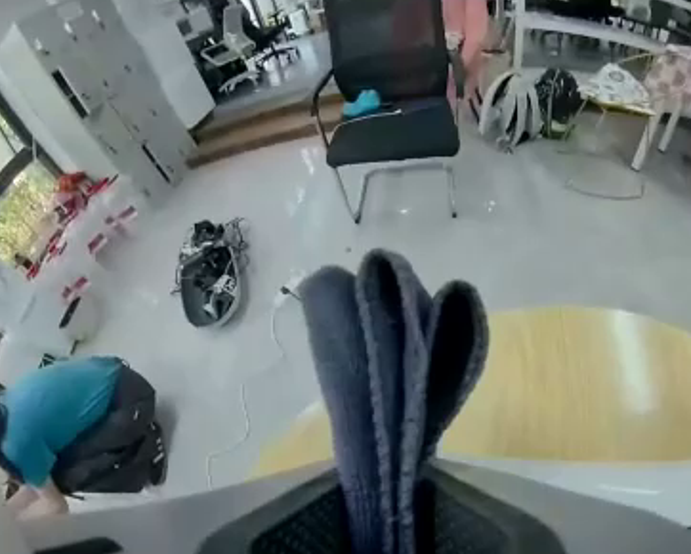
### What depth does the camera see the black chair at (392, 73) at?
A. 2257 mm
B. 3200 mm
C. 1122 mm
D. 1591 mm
C

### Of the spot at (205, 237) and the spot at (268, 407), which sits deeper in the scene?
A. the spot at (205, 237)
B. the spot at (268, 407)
A

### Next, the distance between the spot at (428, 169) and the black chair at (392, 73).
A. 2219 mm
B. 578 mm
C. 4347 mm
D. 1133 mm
B

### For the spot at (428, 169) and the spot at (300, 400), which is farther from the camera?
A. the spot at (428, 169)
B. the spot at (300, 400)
A

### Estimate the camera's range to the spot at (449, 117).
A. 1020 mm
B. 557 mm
A

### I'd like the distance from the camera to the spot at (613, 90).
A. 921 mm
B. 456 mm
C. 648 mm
A

